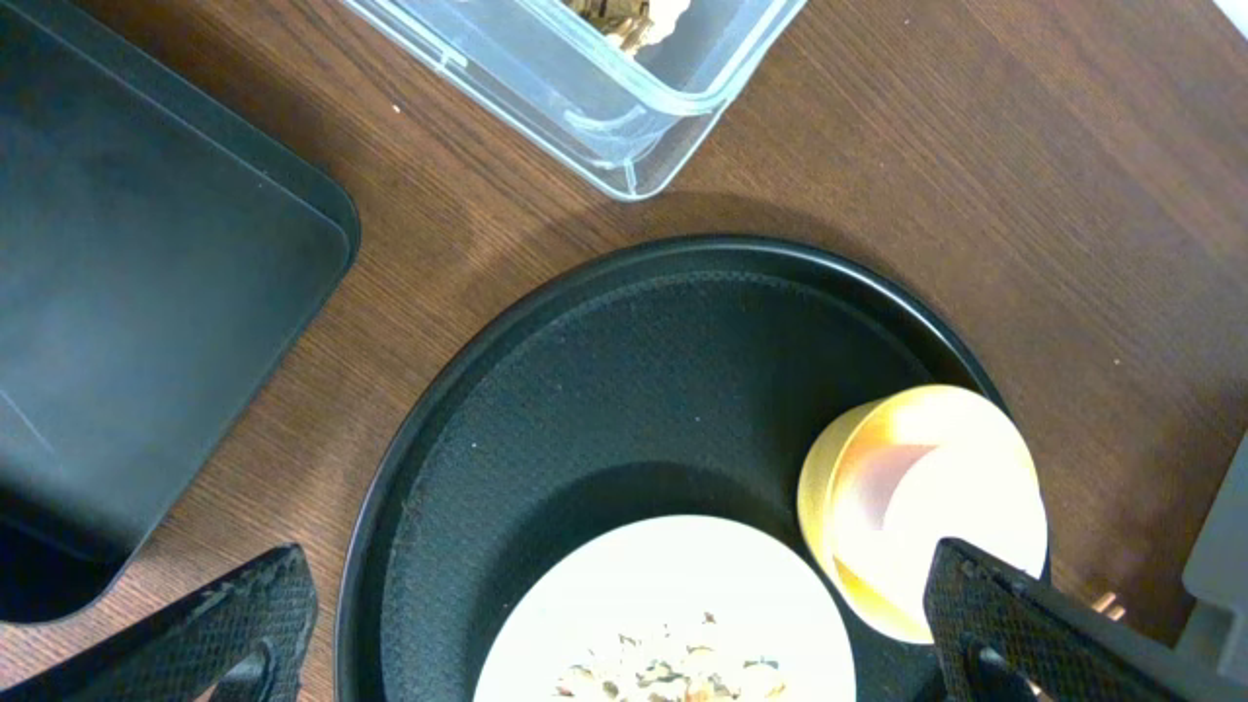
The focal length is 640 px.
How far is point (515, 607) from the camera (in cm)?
27.4
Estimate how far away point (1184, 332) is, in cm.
41.2
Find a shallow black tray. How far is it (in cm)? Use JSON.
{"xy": [180, 234], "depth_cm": 26.0}
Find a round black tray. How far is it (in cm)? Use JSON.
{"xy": [638, 398], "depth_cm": 30.9}
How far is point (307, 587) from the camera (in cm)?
9.5
